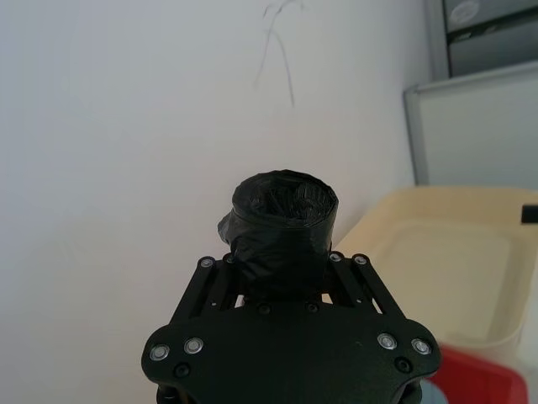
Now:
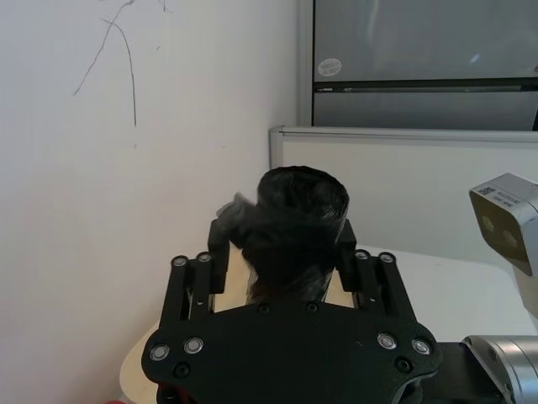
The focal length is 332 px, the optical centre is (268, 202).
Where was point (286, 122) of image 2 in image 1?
[420, 79]
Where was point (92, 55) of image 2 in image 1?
[261, 58]
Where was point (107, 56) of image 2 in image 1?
[269, 57]
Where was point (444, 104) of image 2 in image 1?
out of view
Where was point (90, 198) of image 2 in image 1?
[270, 163]
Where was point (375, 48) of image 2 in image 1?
out of view
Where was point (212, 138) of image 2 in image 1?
[350, 107]
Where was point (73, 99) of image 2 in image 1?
[254, 93]
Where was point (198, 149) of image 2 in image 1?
[340, 118]
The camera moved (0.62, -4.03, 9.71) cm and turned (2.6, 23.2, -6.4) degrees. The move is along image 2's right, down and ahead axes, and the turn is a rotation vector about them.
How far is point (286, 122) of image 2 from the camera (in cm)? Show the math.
Match in image 1: (420, 79)
Lens distortion: small
Corrected for the turn = (420, 79) rotated by (-2.6, -23.2, 6.4) degrees = (286, 115)
Disparity in y = 115 - 122 = -7 px, too small to triangulate
Depth by eye ≈ 93.2 cm
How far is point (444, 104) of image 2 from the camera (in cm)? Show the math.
Match in image 1: out of view, so can't triangulate
Depth by eye ≈ 95.7 cm
